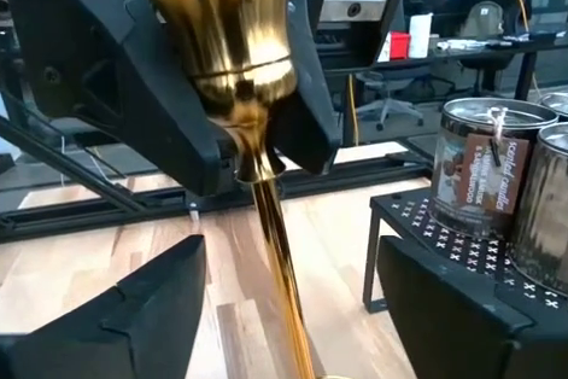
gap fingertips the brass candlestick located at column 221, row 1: 2.6 inches
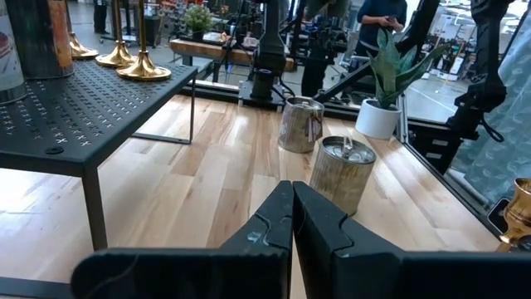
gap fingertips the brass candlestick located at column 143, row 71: 12.4 inches
